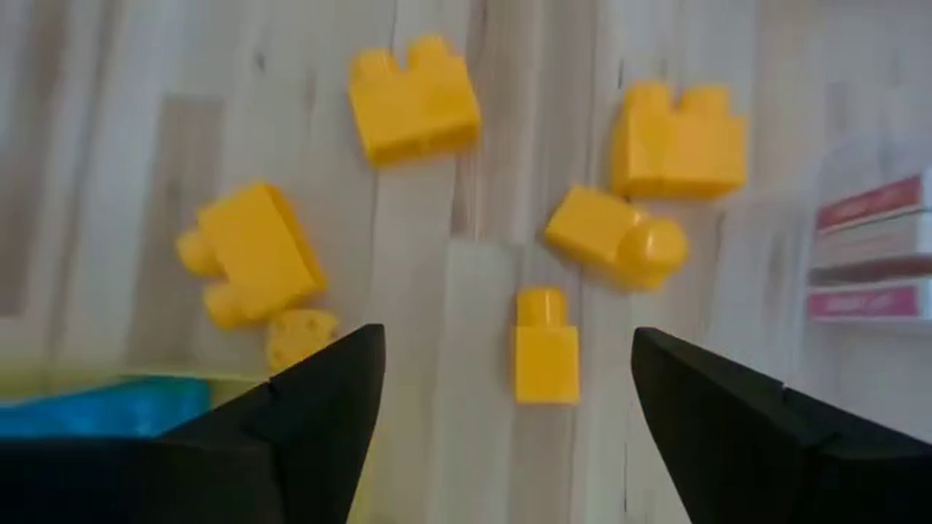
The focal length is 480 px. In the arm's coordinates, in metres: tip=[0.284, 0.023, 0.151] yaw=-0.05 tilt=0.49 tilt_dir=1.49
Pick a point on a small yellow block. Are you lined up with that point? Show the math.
Small yellow block: pixel (302, 328)
Where the gripper would land: (480, 334)
Offset right in the image ≈ -0.094 m
Offset up in the image ≈ 0.003 m
Image right, in the arm's axes = (cos(yaw), sin(yaw)) = (cos(-0.05), sin(-0.05)) = (0.999, -0.050)
Image up, in the arm's axes = (-sin(yaw), cos(yaw)) = (0.050, 0.999)
Move = offset right · image right + offset up · image up = -0.094 · (0.999, -0.050) + 0.003 · (0.050, 0.999) = (-0.094, 0.008) m
Goal = tip + move = (0.284, 0.023) + (-0.094, 0.008) = (0.190, 0.031) m
Distance to move = √((-0.094)² + 0.008²) = 0.094 m
Lined up (within 0.02 m)? 0.094 ≥ 0.02, so no
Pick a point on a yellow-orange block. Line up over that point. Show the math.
Yellow-orange block: pixel (415, 106)
Where the gripper would land: (480, 334)
Offset right in the image ≈ -0.037 m
Offset up in the image ≈ 0.118 m
Image right, in the arm's axes = (cos(yaw), sin(yaw)) = (cos(-0.05), sin(-0.05)) = (0.999, -0.050)
Image up, in the arm's axes = (-sin(yaw), cos(yaw)) = (0.050, 0.999)
Move = offset right · image right + offset up · image up = -0.037 · (0.999, -0.050) + 0.118 · (0.050, 0.999) = (-0.031, 0.120) m
Goal = tip + move = (0.284, 0.023) + (-0.031, 0.120) = (0.253, 0.143) m
Distance to move = √((-0.031)² + 0.120²) = 0.124 m
Already lined up (within 0.02 m)? 0.124 ≥ 0.02, so no
